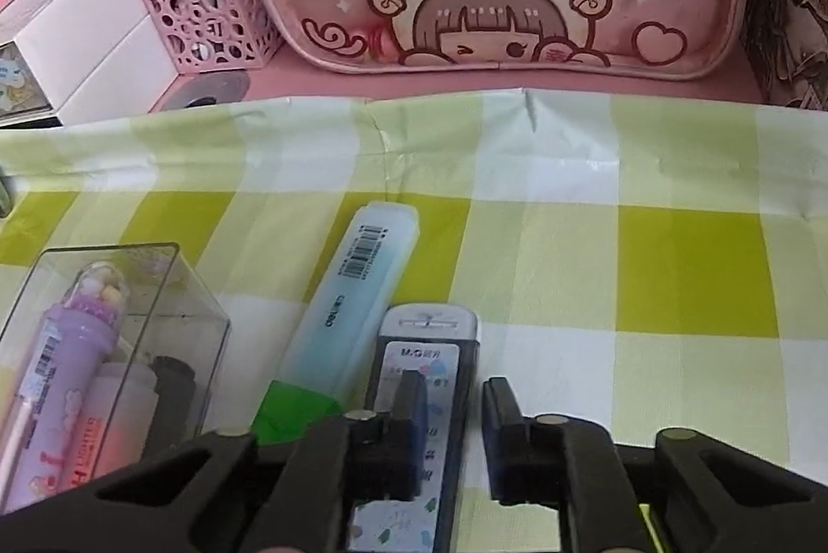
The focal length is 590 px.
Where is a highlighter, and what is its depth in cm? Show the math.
Pixel: (352, 290)
Edges: (305, 311), (373, 342)
Span in pixels = √((373 - 305)² + (342 - 311)²) = 75 px
Physical span ≈ 2.4 cm
Depth = focal length · physical span / span in pixels = 590 · 2.4 / 75 = 18.9 cm
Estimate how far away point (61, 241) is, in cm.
25.0
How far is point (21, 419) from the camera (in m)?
0.14
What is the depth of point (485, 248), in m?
0.21
